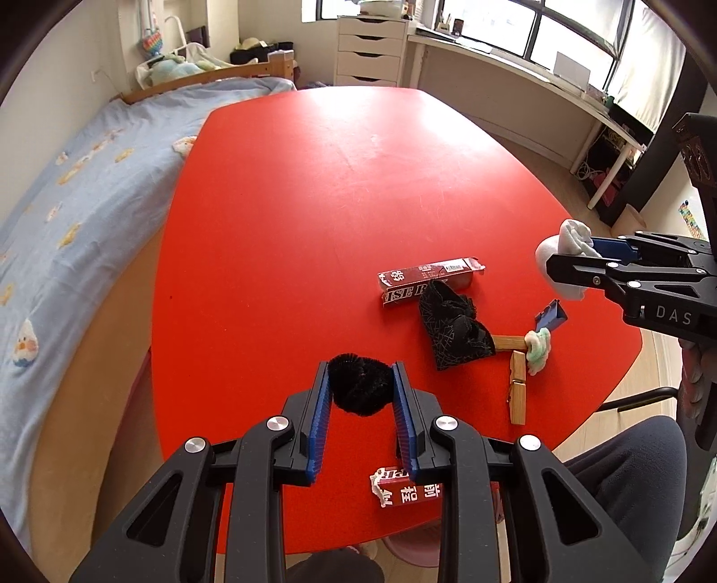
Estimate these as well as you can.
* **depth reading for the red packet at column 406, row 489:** 13.3 cm
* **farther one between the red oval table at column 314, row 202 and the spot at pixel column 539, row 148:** The spot at pixel column 539, row 148
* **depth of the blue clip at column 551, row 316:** 18.8 cm
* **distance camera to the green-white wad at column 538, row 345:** 18.2 cm
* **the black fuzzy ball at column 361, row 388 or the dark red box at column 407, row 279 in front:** The black fuzzy ball
